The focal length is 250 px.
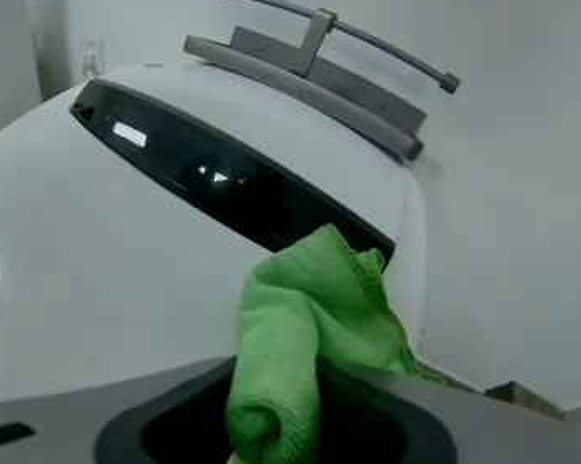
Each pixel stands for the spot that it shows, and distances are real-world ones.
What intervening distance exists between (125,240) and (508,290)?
53.5 cm

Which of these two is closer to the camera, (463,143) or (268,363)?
(268,363)

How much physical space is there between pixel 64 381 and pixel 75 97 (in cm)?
25.0

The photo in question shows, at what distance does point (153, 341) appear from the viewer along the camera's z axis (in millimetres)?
105

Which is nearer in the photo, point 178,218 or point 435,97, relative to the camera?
point 178,218

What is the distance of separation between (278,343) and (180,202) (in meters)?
0.105

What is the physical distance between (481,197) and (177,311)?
0.376 m

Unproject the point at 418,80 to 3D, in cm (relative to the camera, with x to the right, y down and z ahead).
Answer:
(15.2, -17.8, 25.5)

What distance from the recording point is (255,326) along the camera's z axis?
0.102 metres

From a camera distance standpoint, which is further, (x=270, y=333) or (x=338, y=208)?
(x=338, y=208)

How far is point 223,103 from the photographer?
187 millimetres

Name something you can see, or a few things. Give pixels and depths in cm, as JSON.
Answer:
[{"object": "toilet lid", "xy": [67, 271], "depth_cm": 10.9}, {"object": "green cloth", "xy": [308, 320], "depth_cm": 10.5}]

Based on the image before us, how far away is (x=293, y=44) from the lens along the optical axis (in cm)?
28.5

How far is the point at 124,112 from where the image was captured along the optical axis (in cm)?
16.3

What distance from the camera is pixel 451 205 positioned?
1.059 feet

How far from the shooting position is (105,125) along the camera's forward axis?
16.2 cm

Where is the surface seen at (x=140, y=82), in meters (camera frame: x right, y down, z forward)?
(-0.131, -0.134, 0.183)

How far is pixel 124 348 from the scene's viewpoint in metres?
0.100
